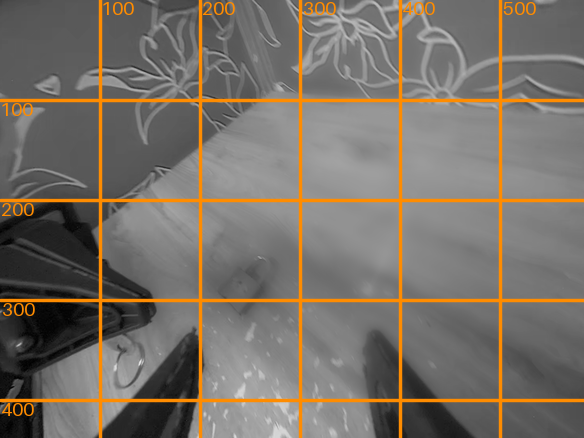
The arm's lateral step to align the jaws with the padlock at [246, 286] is 1.7 inches to the left.
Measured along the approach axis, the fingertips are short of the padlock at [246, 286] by 7.3 inches.
